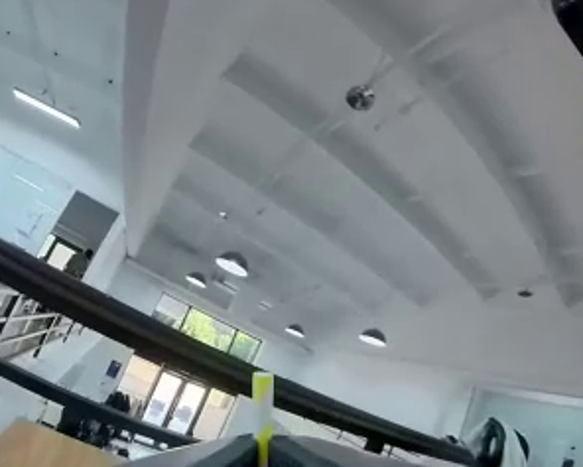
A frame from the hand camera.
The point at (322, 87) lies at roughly 3.55m from the camera.
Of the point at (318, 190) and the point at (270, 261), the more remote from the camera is the point at (270, 261).
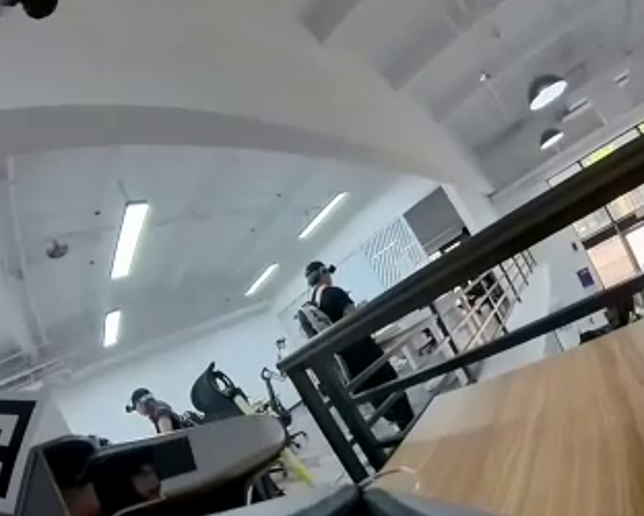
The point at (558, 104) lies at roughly 5.62m from the camera.
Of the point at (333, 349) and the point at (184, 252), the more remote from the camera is the point at (184, 252).
